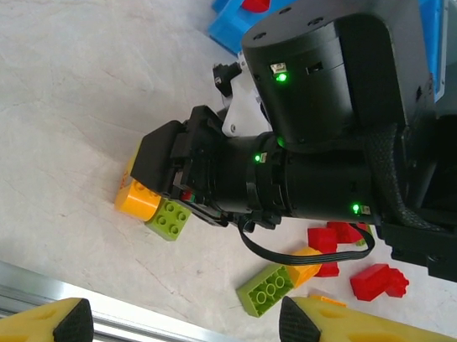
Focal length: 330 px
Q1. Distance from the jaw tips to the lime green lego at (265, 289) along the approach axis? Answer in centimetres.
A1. 21.5

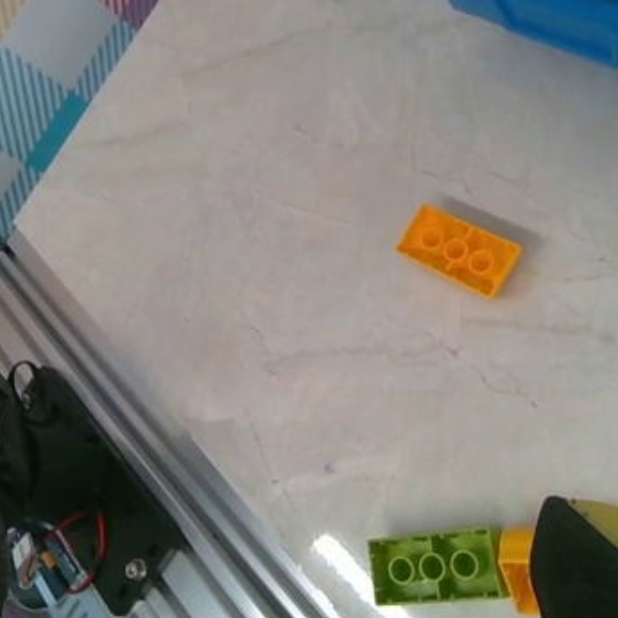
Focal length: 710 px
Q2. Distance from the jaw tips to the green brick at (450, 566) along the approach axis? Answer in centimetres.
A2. 17.4

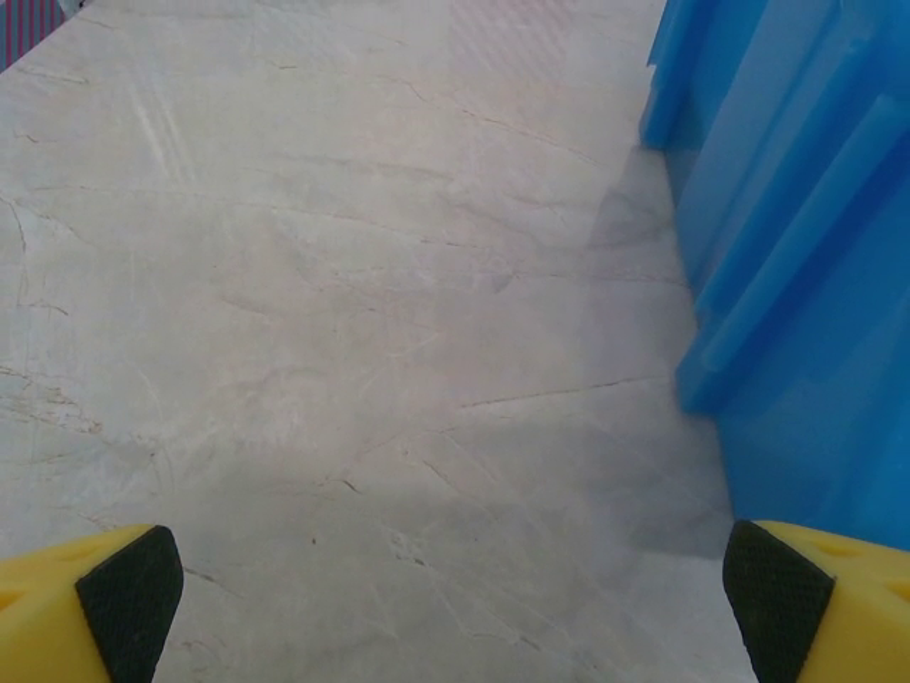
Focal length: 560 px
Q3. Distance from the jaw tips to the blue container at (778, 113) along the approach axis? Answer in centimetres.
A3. 7.3

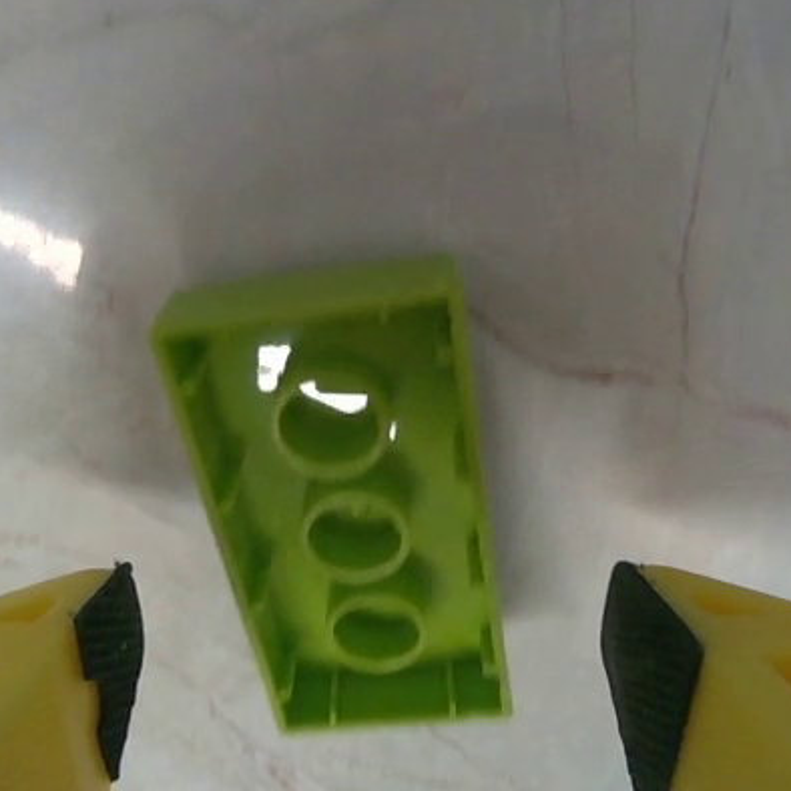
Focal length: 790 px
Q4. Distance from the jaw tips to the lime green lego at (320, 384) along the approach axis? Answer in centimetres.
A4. 0.6

